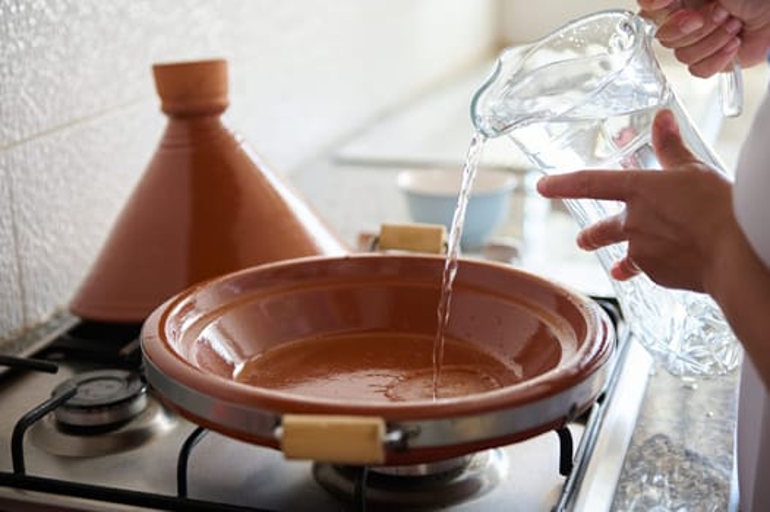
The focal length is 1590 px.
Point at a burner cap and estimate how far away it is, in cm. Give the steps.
Location: (101, 398)
Edges: (54, 411), (145, 388)
Size in pixels = √((145 − 54)² + (411 − 388)²) = 94 px
Real size ≈ 6.7 cm
Distance from the camera = focal length × real size ÷ size in pixels = 1590 × 6.7 ÷ 94 = 113.3 cm
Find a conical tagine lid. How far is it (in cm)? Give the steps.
Location: (196, 206)
Edges: (123, 321), (226, 63)
Size in pixels = √((226 − 123)² + (321 − 63)²) = 278 px
Real size ≈ 21.8 cm
Distance from the camera = focal length × real size ÷ size in pixels = 1590 × 21.8 ÷ 278 = 124.7 cm
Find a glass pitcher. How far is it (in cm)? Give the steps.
Location: (606, 130)
Edges: (551, 34), (703, 373)
Size in pixels = √((703 − 551)² + (373 − 34)²) = 372 px
Real size ≈ 26.3 cm
Distance from the camera = focal length × real size ÷ size in pixels = 1590 × 26.3 ÷ 372 = 112.4 cm
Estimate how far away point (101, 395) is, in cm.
114.9
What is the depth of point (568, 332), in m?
1.068
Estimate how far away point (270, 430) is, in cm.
93.7
